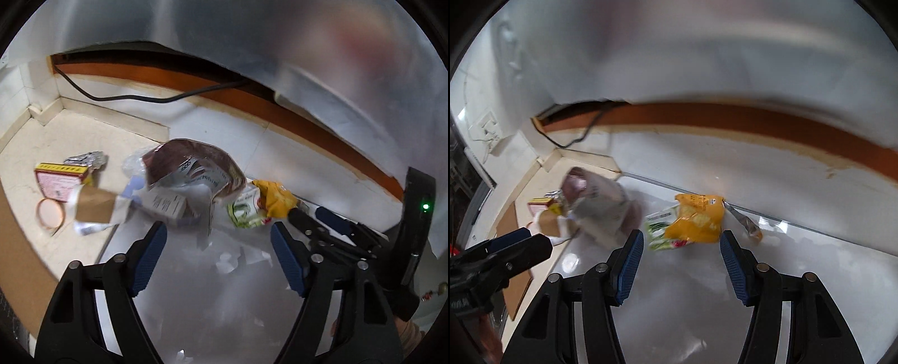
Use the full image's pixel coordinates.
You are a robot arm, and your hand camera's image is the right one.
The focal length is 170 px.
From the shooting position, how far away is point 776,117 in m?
0.114

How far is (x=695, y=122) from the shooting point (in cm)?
16.3

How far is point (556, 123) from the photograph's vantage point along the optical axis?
0.332m

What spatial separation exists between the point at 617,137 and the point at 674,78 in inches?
7.17

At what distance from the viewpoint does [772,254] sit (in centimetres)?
17.6

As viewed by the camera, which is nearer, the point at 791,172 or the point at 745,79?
the point at 745,79

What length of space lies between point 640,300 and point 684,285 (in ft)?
0.202

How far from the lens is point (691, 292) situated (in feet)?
0.582

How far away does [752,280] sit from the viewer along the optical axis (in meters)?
0.066

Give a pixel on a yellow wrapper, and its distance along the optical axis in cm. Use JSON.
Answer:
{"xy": [698, 221], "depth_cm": 18.9}

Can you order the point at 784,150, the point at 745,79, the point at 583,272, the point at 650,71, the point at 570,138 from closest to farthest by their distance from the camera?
the point at 745,79 < the point at 650,71 < the point at 784,150 < the point at 583,272 < the point at 570,138

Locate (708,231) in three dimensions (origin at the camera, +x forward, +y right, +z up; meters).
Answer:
(0.184, 0.034, -0.043)

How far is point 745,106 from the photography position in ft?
0.394

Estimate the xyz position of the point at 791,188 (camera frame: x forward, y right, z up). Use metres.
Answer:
(0.161, 0.126, 0.004)

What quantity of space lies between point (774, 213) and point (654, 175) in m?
0.197

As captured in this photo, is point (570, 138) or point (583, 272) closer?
point (583, 272)

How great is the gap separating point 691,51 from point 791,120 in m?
0.091

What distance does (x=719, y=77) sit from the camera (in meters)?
0.088
